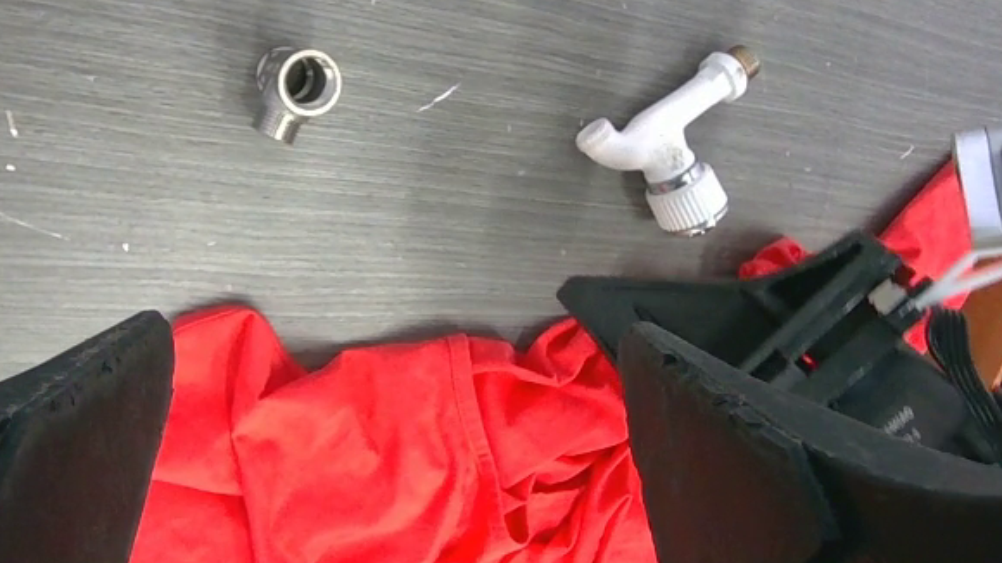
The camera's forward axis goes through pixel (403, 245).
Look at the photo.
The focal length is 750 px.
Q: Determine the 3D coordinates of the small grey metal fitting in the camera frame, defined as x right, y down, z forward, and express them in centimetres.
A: -4.2, -6.8, 30.2
